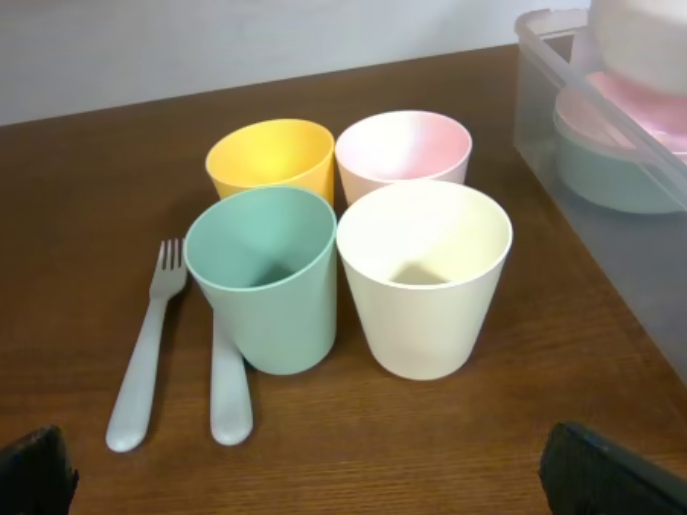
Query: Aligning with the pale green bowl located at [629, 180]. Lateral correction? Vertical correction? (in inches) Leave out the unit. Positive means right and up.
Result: 6.5, 0.2
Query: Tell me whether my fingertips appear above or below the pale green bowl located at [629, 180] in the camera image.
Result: below
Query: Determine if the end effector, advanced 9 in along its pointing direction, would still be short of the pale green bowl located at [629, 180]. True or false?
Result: false
